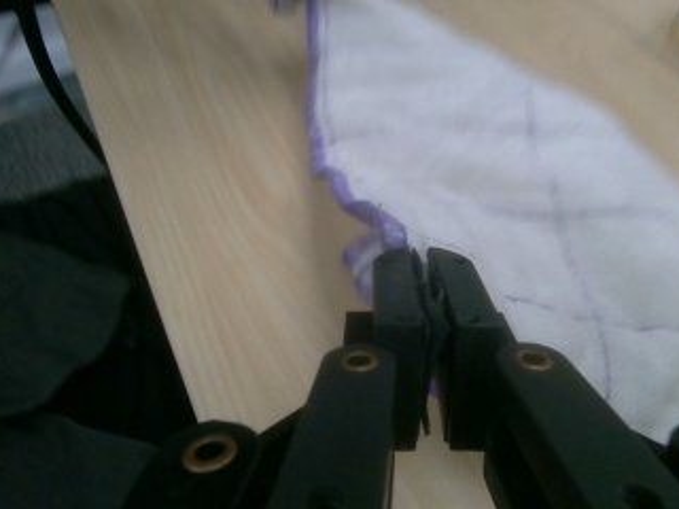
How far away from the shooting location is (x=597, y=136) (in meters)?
0.207

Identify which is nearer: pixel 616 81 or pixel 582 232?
pixel 582 232

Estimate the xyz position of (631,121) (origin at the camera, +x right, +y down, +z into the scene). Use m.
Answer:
(0.145, -0.066, 0.217)

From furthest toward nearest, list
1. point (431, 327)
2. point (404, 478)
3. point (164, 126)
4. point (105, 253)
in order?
point (105, 253) → point (164, 126) → point (404, 478) → point (431, 327)

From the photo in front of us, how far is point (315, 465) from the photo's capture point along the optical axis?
5.0 cm

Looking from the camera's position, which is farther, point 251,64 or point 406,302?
point 251,64

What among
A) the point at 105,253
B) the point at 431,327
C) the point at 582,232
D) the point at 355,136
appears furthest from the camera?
the point at 105,253

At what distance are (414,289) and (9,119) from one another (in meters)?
1.419

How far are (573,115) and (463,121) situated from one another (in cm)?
6.0

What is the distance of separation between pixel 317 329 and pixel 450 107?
0.382 ft

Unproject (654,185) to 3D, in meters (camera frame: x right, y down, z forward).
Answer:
(0.138, -0.030, 0.190)

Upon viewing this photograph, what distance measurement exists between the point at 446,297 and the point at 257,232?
125 mm

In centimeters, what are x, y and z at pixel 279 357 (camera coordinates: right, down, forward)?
(-2.1, 3.7, 16.7)

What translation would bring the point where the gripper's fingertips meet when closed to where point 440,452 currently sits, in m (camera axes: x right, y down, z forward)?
(0.015, 0.058, 0.035)

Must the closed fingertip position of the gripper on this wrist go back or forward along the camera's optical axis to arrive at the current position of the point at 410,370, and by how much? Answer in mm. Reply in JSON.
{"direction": "back", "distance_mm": 36}

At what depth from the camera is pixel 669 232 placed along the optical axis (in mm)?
176

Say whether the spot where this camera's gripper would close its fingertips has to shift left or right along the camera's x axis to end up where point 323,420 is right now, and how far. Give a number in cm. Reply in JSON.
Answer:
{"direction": "left", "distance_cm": 1.9}

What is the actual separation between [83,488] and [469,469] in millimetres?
161

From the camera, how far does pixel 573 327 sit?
15.8cm

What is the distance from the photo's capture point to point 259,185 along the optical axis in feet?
0.678

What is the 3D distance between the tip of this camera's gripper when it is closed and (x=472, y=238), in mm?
73

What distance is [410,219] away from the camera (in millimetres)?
176

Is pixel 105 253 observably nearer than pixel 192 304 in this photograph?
No

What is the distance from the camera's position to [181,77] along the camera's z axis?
24.5 centimetres

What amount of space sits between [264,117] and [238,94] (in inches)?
0.87

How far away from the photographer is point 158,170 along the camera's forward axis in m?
0.213

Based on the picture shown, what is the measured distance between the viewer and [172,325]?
17.5 centimetres
